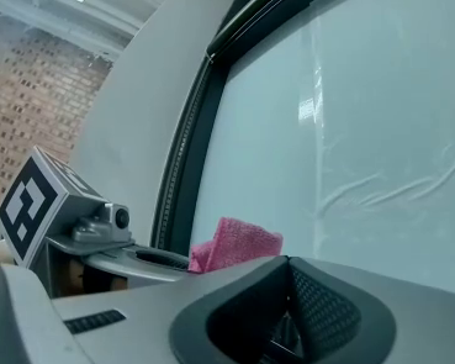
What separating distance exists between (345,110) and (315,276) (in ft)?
0.77

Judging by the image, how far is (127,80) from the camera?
0.56 metres

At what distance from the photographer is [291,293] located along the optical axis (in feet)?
0.32

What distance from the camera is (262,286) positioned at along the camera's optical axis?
3.28 inches

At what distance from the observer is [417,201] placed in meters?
0.12

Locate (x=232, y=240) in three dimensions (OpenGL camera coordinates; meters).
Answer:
(0.002, -0.043, -0.138)

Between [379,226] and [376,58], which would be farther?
[376,58]

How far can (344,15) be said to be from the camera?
24.0 centimetres

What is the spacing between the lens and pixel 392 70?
0.15m

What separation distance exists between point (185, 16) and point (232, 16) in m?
0.26

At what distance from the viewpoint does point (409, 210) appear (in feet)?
0.41

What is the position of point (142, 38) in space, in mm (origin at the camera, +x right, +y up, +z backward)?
(-346, 496, -578)

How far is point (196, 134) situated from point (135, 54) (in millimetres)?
369

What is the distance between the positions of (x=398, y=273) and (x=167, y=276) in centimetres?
20.2

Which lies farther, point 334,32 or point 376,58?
point 334,32

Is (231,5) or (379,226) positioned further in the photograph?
(231,5)

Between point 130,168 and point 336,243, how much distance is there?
0.55 meters

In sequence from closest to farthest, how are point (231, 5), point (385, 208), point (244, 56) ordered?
point (385, 208) < point (244, 56) < point (231, 5)

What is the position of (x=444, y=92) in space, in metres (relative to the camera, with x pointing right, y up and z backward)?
(0.227, 0.096, -0.097)

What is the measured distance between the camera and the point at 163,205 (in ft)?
1.75

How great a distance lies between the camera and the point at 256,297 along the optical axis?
81 mm

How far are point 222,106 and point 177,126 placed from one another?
6.37 inches

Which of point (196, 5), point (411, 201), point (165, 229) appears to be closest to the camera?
point (411, 201)
